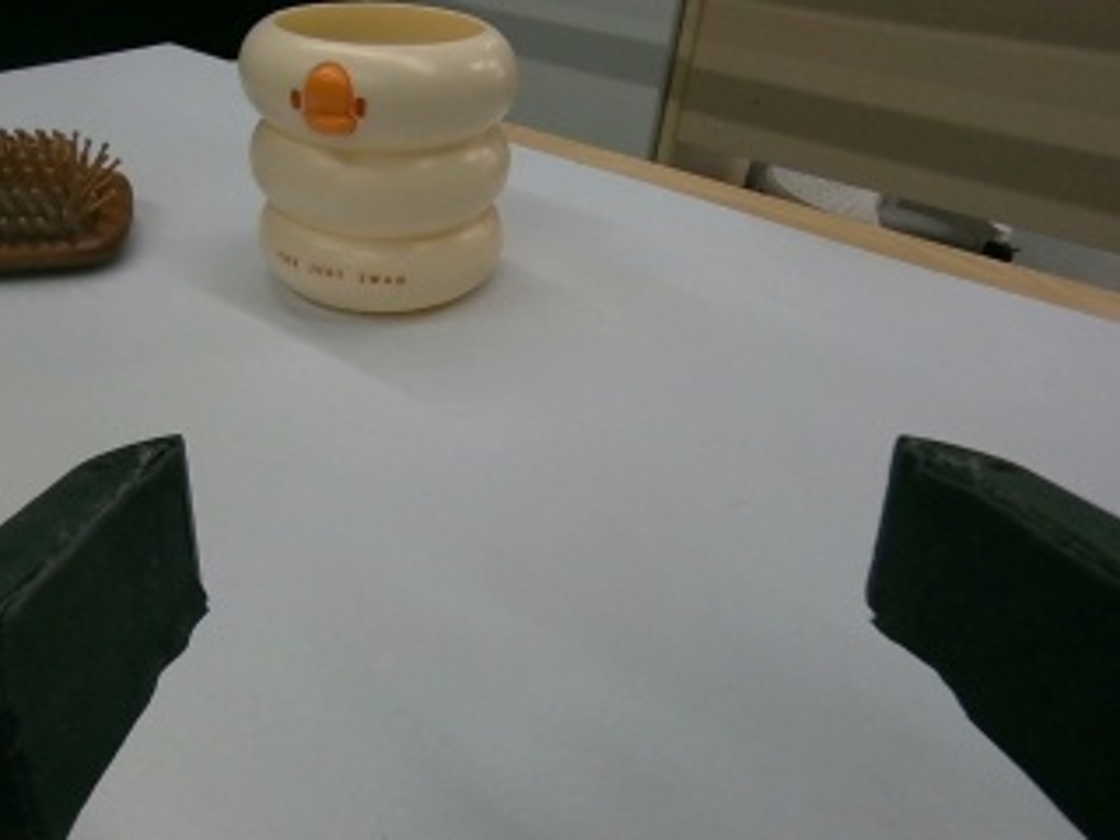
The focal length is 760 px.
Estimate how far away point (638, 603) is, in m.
0.197
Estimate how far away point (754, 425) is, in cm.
26.0
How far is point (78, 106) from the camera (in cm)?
50.5
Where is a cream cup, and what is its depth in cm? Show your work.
Position in the image: (379, 78)
Opposite edges: (243, 77), (516, 77)
Span in pixels = 516 - 243 = 273 px
Real span ≈ 9.7 cm
Distance from the camera = focal length × real span / span in pixels = 760 × 9.7 / 273 = 27.0 cm
